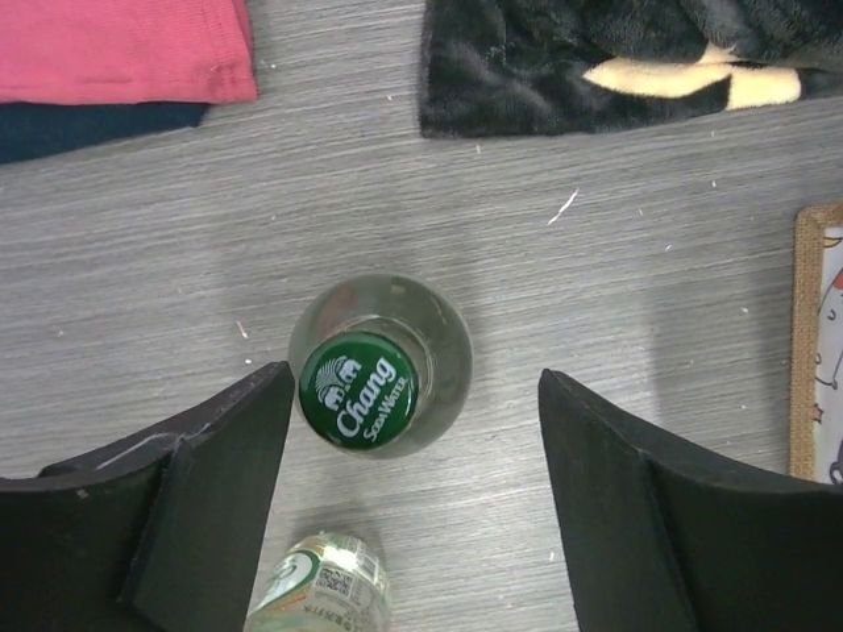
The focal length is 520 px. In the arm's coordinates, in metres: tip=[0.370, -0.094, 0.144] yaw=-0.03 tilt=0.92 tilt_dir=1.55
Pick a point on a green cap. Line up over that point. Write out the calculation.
Green cap: at (358, 381)
Spot straight below the gripper: (414, 377)
Gap right in the picture ≈ -0.011 m
Gap up in the picture ≈ 0.002 m
Picture right, in the arm's axes = (cos(yaw), sin(yaw)) = (cos(-0.03), sin(-0.03)) = (1.000, -0.030)
Picture up, in the arm's axes = (-sin(yaw), cos(yaw)) = (0.030, 1.000)
Move = gap right × picture right + gap up × picture up = -0.011 × (1.000, -0.030) + 0.002 × (0.030, 1.000) = (-0.011, 0.002) m
Goal = tip + move = (0.370, -0.094) + (-0.011, 0.002) = (0.359, -0.092) m
Distance to move = √((-0.011)² + 0.002²) = 0.011 m
Lined up before the move (within 0.02 m)? 0.011 < 0.02, so yes
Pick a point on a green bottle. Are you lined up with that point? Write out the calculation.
Green bottle: at (382, 356)
Spot straight below the gripper: (414, 377)
Gap right in the picture ≈ -0.006 m
Gap up in the picture ≈ 0.008 m
Picture right, in the arm's axes = (cos(yaw), sin(yaw)) = (cos(-0.03), sin(-0.03)) = (1.000, -0.030)
Picture up, in the arm's axes = (-sin(yaw), cos(yaw)) = (0.030, 1.000)
Move = gap right × picture right + gap up × picture up = -0.006 × (1.000, -0.030) + 0.008 × (0.030, 1.000) = (-0.006, 0.008) m
Goal = tip + move = (0.370, -0.094) + (-0.006, 0.008) = (0.364, -0.086) m
Distance to move = √((-0.006)² + 0.008²) = 0.010 m
Lined up (within 0.02 m)? 0.010 < 0.02, so yes
